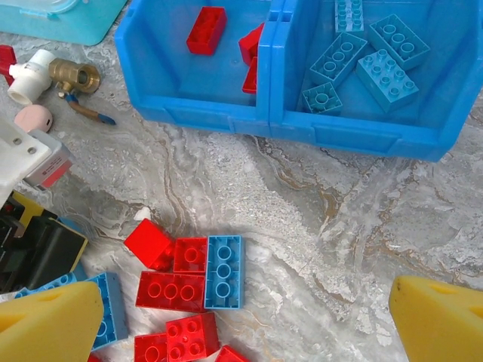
the brass fitting camera distance (centimeters) = 37.7
sideways move to the pink disc (centimeters; positive means left) = +27.2
remaining end effector advance to the blue lego (centimeters) = 13.9
